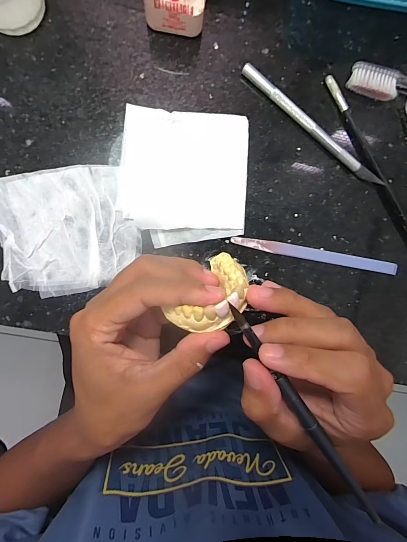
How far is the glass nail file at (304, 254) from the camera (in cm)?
24.4
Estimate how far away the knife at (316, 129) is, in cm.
23.4
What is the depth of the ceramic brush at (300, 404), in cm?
16.9
